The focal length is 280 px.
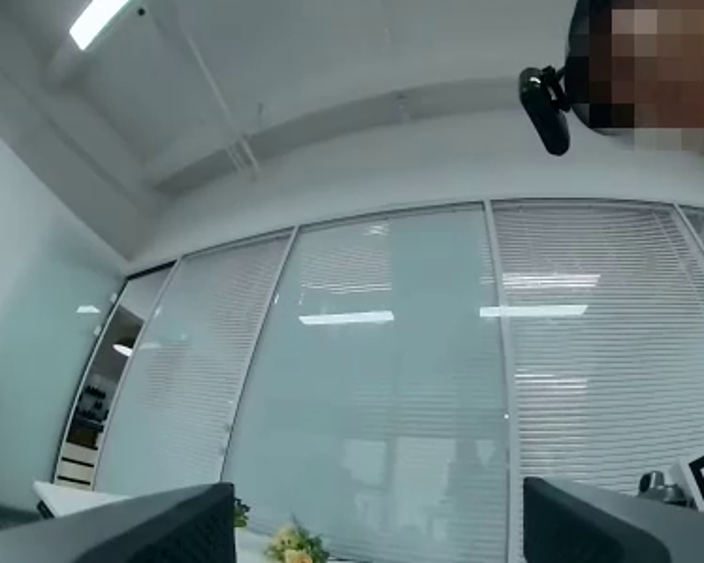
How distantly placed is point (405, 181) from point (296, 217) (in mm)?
693

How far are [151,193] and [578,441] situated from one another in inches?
155.04

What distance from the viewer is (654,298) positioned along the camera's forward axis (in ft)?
2.51

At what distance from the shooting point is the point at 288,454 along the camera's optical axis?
3.004 ft

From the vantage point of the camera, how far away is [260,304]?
1.47 meters

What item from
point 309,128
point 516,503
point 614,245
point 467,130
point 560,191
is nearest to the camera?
point 516,503

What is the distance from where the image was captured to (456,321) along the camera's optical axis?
101.8 cm

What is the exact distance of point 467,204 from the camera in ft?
4.61

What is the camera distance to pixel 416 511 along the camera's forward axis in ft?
2.15

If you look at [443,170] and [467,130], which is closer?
[443,170]

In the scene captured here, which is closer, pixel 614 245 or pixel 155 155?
pixel 614 245

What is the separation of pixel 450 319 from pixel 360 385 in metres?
0.43

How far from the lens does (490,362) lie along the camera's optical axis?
0.87 meters

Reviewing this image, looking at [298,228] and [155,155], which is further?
[155,155]

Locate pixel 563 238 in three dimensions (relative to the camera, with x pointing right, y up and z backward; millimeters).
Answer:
(934, 238, -1092)

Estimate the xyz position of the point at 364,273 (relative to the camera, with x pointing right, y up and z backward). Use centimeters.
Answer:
(5.6, 3.6, -133.8)

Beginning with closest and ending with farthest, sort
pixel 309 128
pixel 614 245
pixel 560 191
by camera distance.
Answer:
pixel 614 245
pixel 560 191
pixel 309 128

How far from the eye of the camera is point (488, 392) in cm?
80.7

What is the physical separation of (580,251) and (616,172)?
76.1 cm

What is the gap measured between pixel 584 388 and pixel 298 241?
1.56 m

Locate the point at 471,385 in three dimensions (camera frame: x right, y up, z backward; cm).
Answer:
(39.8, -33.8, -84.5)

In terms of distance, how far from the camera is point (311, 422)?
96.7cm

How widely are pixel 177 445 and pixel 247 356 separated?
1.791 ft
